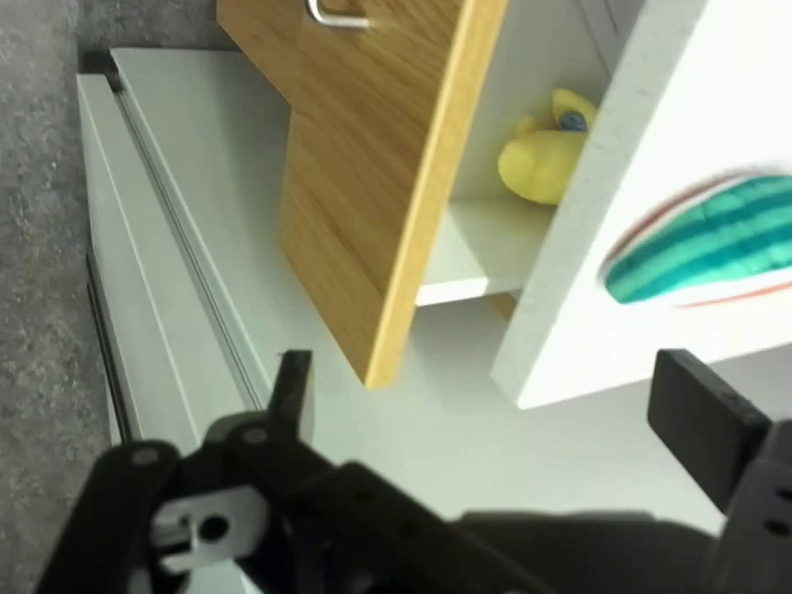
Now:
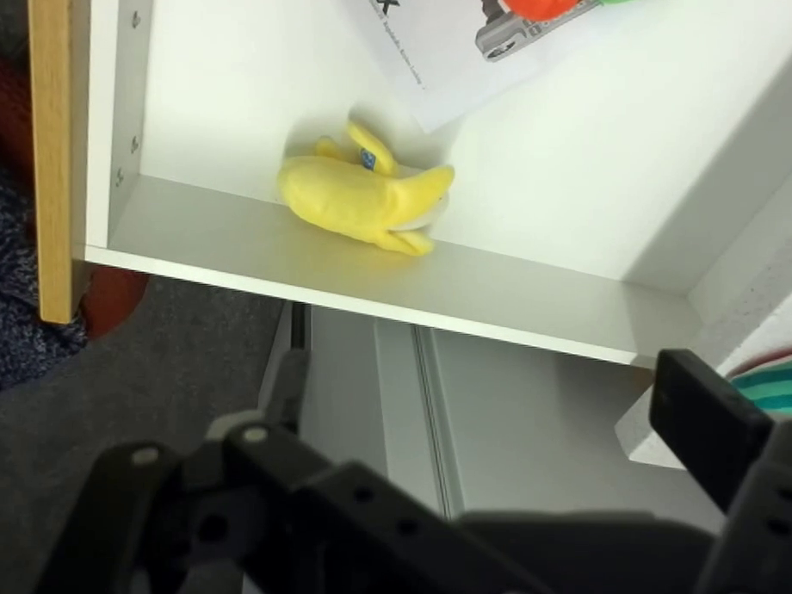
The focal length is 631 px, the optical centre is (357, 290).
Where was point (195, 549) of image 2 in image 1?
on the gripper
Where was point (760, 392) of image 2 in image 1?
[651, 271]
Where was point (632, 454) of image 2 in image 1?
[519, 400]
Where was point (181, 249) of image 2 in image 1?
out of view
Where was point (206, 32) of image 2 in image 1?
out of view
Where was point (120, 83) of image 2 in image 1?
out of view
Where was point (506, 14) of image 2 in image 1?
out of view
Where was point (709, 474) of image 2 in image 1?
on the gripper
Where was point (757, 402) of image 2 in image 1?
[651, 285]
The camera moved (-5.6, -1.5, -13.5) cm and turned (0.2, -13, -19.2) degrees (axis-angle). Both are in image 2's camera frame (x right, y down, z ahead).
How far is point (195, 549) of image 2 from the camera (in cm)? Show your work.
In image 1: it moves with the camera, so can't triangulate
Depth: about 11.3 cm
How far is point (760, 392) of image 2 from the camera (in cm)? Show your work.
In image 1: (651, 271)
Lens distortion: small
Without the rotation = (651, 271) rotated by (-0.2, 13, 19.2) degrees = (834, 409)
Shift in x = 834 - 760 = 74 px
Pixels from centre = 834 - 357 = 477 px
Depth = (focal length * move right - pixels from centre * move ahead) / shift = (631 * (-5.6) - 477 * (-13.5)) / 74 = (-3533.6 - (-6439.5)) / 74 = 2905.9 / 74 = 39.3 cm
